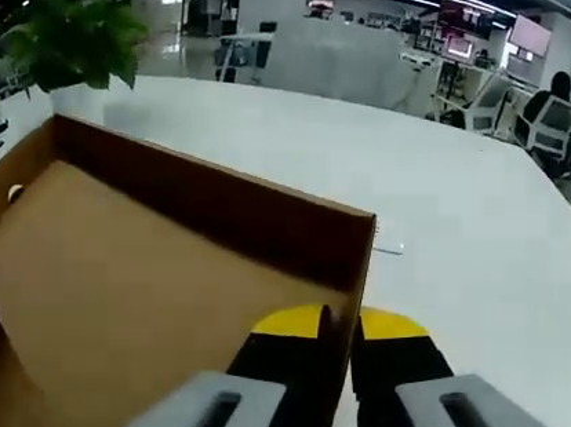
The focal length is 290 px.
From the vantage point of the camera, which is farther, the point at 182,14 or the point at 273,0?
the point at 182,14

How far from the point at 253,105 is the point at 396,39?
21.25 inches

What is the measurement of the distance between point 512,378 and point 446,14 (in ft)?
10.951

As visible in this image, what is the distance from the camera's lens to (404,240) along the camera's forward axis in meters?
0.356

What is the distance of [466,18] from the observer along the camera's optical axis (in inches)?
81.34

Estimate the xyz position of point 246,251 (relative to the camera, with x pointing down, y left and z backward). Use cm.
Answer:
(2.1, 2.2, -15.8)

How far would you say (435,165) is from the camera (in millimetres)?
533

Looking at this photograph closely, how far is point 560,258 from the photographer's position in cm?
31.1

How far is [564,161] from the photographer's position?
1776 millimetres

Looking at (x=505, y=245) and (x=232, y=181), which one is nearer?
(x=232, y=181)

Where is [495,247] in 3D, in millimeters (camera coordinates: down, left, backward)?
(60, -301, -341)

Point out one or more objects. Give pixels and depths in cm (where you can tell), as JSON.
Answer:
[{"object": "big white table", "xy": [471, 241], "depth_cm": 35.3}, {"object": "potted plant", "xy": [73, 50]}]

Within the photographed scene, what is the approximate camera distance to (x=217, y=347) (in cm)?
13.0

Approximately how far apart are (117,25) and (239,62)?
3575 mm

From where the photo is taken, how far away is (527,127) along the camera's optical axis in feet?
5.909

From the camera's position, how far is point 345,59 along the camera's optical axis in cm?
86.6

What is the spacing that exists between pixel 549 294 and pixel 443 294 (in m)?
0.177

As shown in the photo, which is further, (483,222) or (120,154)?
(483,222)
